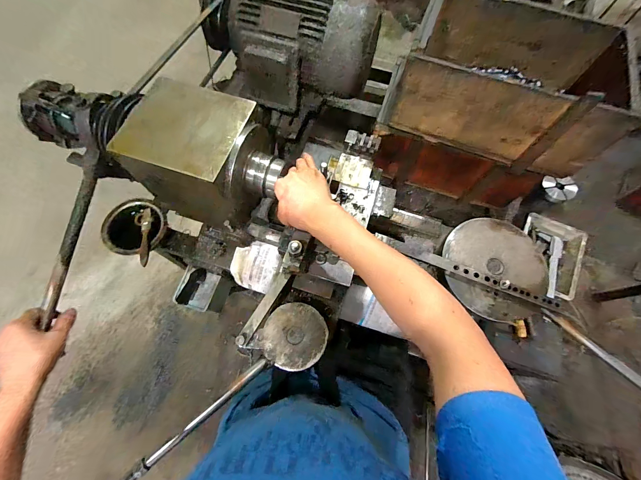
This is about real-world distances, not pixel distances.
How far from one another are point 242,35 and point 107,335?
135.8cm

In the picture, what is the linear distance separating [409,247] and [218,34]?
0.648 meters

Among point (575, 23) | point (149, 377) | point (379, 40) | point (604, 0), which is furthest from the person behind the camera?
point (604, 0)

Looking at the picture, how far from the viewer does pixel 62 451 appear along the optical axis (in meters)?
1.093

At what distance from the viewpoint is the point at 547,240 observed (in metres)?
0.666

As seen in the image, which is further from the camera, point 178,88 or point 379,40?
point 379,40

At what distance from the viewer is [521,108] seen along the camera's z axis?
47.0 cm

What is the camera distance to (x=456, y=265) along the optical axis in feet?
1.670

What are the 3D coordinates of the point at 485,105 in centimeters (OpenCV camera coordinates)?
(27.8, -22.6, 48.6)

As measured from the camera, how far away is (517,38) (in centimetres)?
58.7

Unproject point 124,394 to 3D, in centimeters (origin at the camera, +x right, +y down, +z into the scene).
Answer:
(-82.2, 64.8, 120.7)

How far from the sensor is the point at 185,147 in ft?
1.393

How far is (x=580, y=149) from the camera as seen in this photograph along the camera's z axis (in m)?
0.483

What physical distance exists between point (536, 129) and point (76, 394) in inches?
68.79

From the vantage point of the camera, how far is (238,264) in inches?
25.78

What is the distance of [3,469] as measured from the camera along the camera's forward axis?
1.098 feet

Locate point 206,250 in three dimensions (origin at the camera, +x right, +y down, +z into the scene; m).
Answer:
(-0.272, 0.026, 0.688)

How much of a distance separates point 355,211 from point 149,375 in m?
1.263

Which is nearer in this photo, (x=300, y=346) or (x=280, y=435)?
(x=280, y=435)

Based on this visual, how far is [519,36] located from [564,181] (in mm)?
321

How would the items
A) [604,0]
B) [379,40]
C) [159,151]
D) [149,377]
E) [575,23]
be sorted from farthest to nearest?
1. [604,0]
2. [149,377]
3. [379,40]
4. [575,23]
5. [159,151]

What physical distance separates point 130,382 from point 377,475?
1.347 metres

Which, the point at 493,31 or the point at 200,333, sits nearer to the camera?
the point at 493,31
